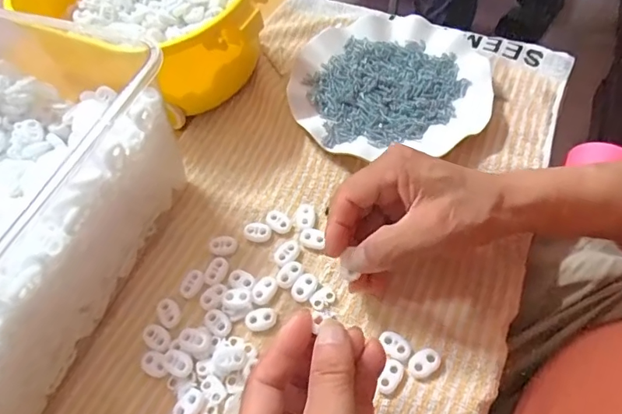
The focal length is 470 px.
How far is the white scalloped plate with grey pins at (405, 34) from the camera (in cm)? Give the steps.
Opposite edges: (287, 90), (493, 90)
Actual span ≈ 19.7 cm
Span in the image = 493 - 287 = 206 px
Distance from the camera = focal length * actual span / span in the image = 470 * 19.7 / 206 = 44.9 cm
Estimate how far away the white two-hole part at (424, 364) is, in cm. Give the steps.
Opposite edges: (407, 364), (441, 364)
Actual span ≈ 2.2 cm
Span in the image = 441 - 407 = 34 px
Distance from the camera = focal length * actual span / span in the image = 470 * 2.2 / 34 = 30.4 cm
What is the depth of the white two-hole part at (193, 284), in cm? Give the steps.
Opposite edges: (200, 270), (183, 298)
Actual span ≈ 2.5 cm
Span in the image = sqrt((200 - 183)^2 + (298 - 270)^2) = 33 px
Distance from the camera = focal length * actual span / span in the image = 470 * 2.5 / 33 = 35.6 cm
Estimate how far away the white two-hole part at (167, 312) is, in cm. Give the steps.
Opposite edges: (168, 298), (168, 329)
Actual span ≈ 2.3 cm
Span in the image = 329 - 298 = 31 px
Distance from the camera = focal length * actual span / span in the image = 470 * 2.3 / 31 = 34.9 cm
